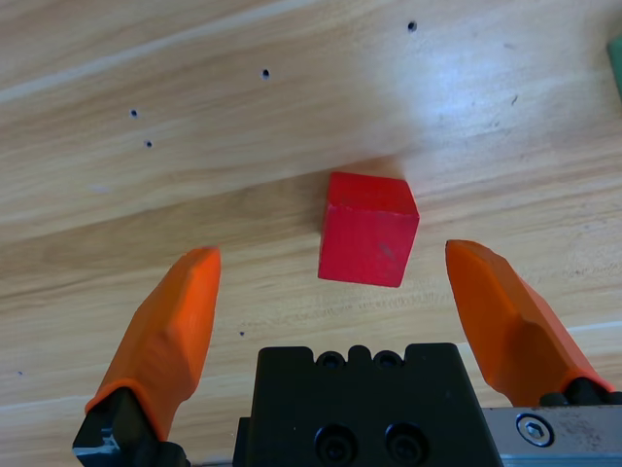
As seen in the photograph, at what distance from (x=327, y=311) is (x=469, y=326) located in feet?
0.424

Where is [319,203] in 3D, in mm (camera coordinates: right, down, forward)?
(5, -18, 209)

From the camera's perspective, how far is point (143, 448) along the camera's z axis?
0.079 meters

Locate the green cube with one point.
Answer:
(616,63)

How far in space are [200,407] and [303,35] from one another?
282 mm

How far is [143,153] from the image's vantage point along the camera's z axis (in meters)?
0.200

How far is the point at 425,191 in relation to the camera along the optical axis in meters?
0.201

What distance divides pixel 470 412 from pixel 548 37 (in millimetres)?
166

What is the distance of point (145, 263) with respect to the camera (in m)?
0.237

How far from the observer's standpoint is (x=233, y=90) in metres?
0.182

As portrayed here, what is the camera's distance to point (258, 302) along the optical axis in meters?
0.248

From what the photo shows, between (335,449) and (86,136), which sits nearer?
(335,449)

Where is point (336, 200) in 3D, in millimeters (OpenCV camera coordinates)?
(12, -16, 170)

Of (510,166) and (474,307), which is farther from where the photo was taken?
(510,166)

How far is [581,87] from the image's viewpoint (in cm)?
17.1

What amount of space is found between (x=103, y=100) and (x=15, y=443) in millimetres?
356

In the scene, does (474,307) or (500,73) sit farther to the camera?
(500,73)

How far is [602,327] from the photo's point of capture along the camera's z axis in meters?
0.241
